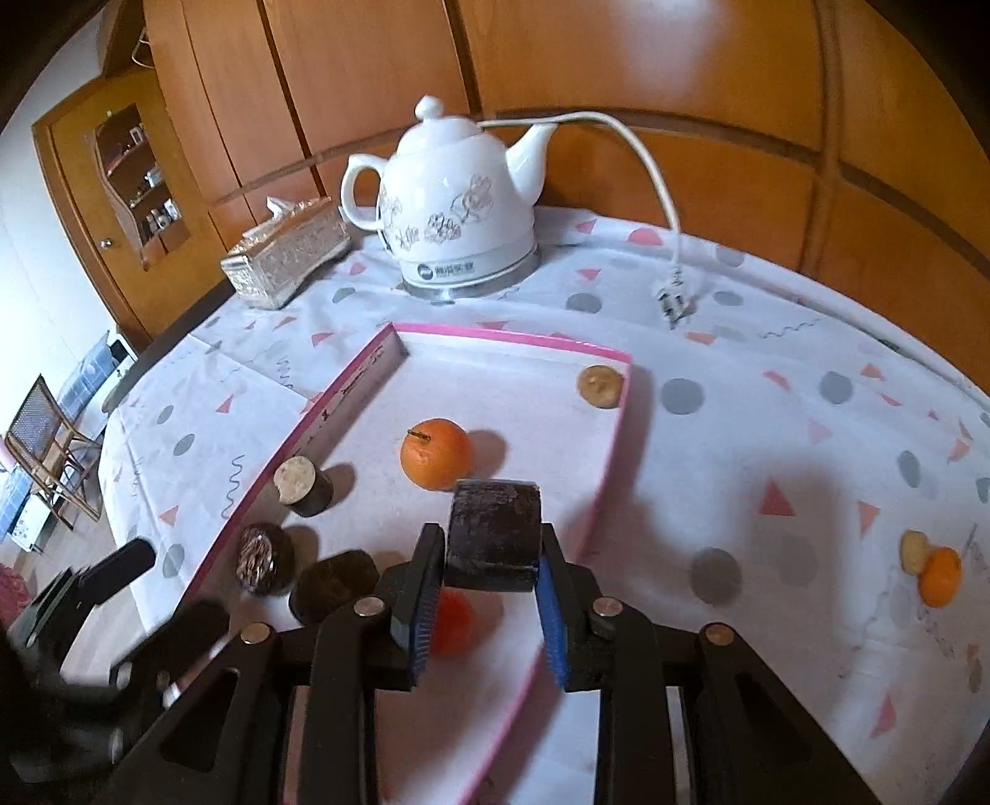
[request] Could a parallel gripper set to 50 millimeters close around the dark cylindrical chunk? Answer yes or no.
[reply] yes
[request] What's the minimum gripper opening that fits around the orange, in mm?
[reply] approximately 40 millimeters
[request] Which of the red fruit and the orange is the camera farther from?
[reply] the orange
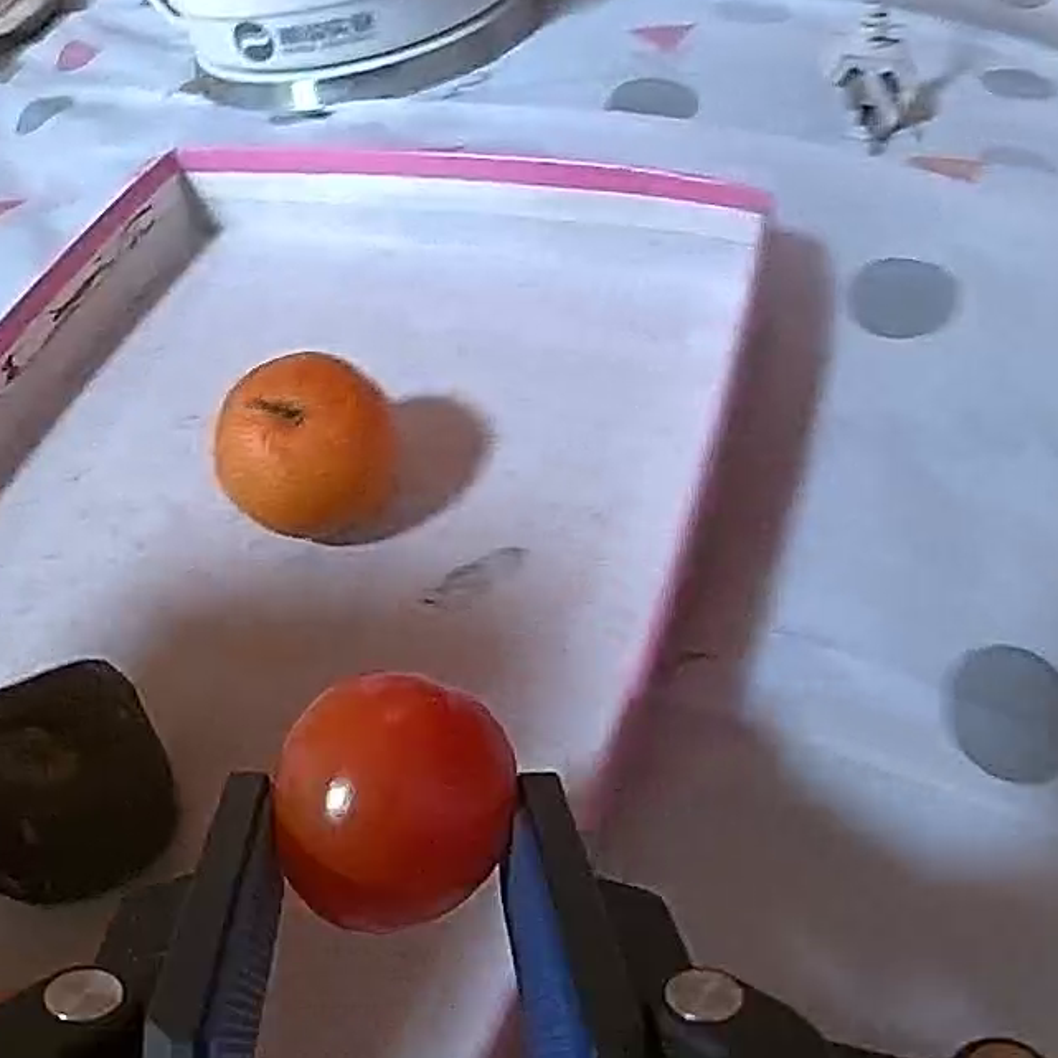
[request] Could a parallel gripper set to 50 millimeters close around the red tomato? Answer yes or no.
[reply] yes
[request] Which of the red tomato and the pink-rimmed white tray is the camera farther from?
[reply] the pink-rimmed white tray
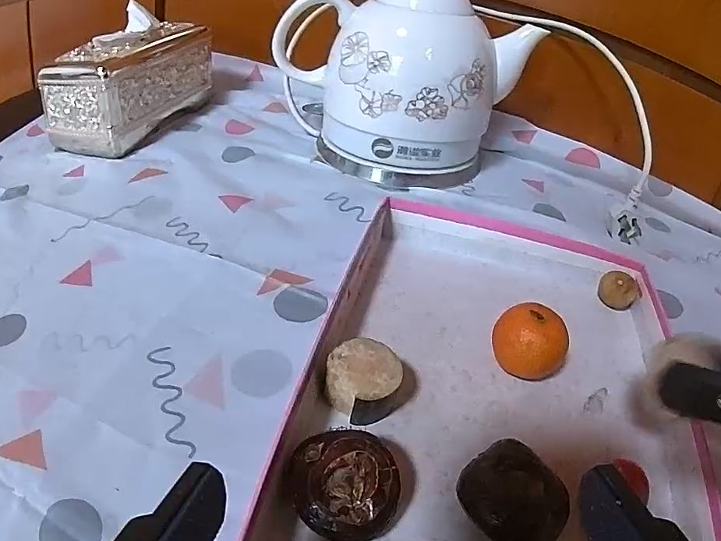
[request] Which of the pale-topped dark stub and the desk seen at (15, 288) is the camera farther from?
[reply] the desk
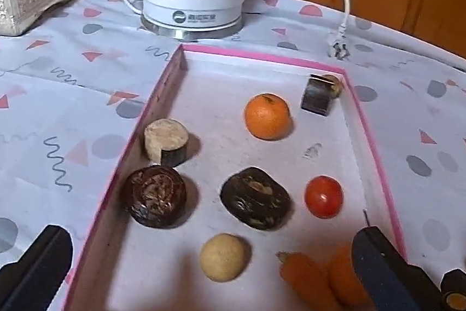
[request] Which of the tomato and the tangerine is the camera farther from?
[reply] the tangerine
